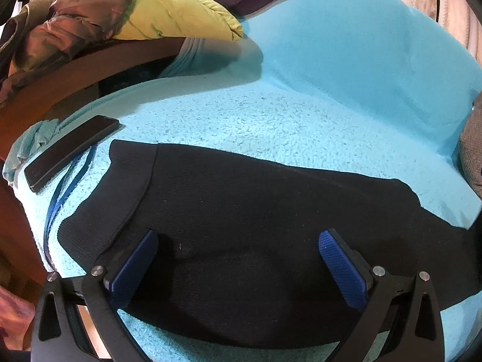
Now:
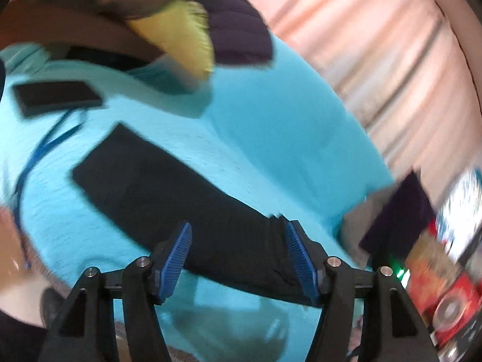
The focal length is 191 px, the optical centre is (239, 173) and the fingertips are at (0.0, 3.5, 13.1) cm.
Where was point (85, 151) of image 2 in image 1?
[90, 192]
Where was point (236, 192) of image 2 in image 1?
[325, 152]
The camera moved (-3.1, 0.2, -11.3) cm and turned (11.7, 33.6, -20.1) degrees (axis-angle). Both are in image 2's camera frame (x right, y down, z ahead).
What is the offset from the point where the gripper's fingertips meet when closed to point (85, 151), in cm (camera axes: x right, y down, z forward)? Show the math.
Match in image 1: (90, 192)
Lens distortion: too large to triangulate
Depth: about 15.1 cm
Right of the camera: about -16.2 cm
Down from the camera: about -2.4 cm
Offset = (right, down, depth) - fingertips = (-16.2, -2.4, 15.1) - (0.0, 3.5, 13.1) = (-16.2, -5.9, 2.0) cm
Is that point where the fingertips would close? no
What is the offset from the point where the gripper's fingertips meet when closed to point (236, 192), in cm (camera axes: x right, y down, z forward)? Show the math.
Match in image 1: (325, 152)
Lens distortion: too large to triangulate
Depth: about 37.8 cm
Right of the camera = (x - centre x) * depth / focal length = (236 - 239) * 37.8 / 191 = -0.6 cm
Down from the camera = (y - centre y) * depth / focal length = (192 - 173) * 37.8 / 191 = 3.8 cm
Offset = (right, down, depth) - fingertips = (-0.6, 3.8, 37.8) - (0.0, 3.5, 13.1) = (-0.6, 0.3, 24.7) cm
Is that point where the fingertips would close? no
